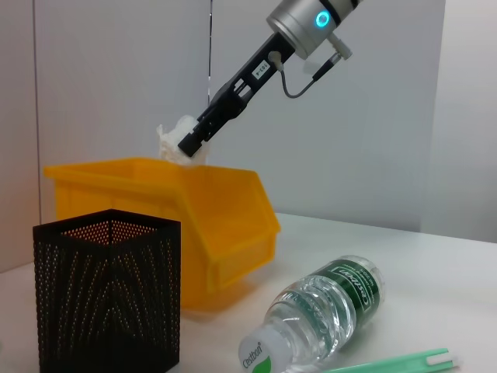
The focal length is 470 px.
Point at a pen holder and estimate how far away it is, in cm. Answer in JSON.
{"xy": [107, 266], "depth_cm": 28.6}
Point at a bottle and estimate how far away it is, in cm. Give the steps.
Position in the image: (316, 315)
Endpoints: (283, 291), (339, 348)
Size in the image = √((339 − 283)² + (348 − 291)²) = 80 px
Physical size ≈ 6.0 cm
Depth = focal length × physical size / size in the image = 470 × 6.0 / 80 = 35.2 cm
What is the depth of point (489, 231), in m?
2.235
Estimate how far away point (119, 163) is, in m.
0.577
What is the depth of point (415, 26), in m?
0.749
